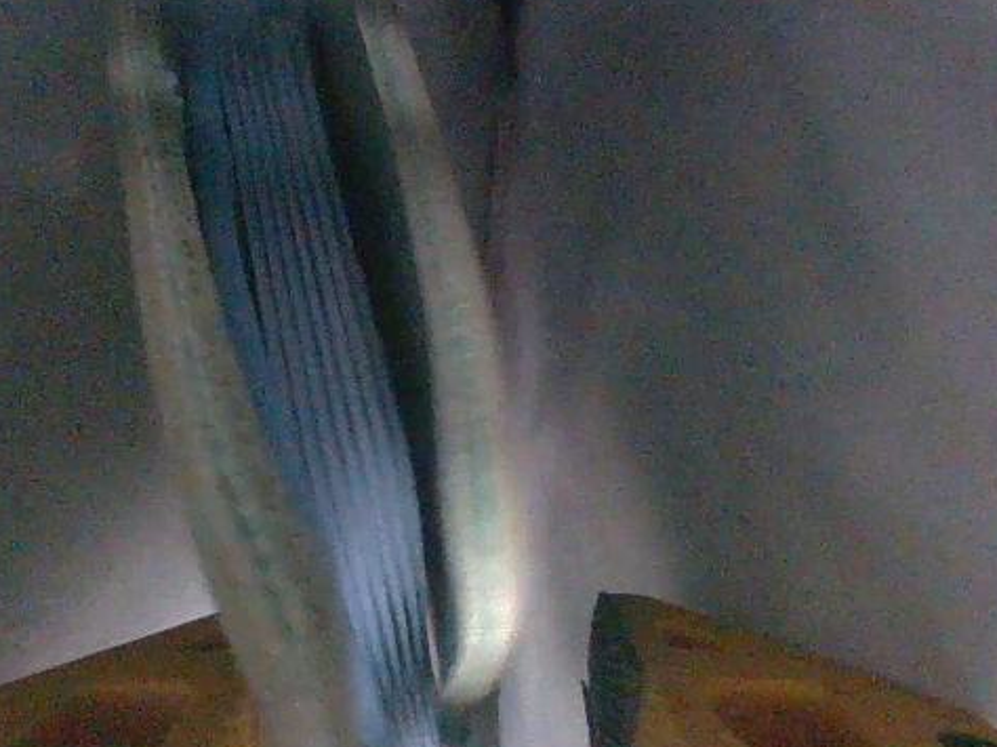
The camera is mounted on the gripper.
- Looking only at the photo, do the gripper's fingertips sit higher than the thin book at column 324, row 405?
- no
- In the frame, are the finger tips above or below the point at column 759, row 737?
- above
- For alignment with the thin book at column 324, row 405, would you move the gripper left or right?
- left
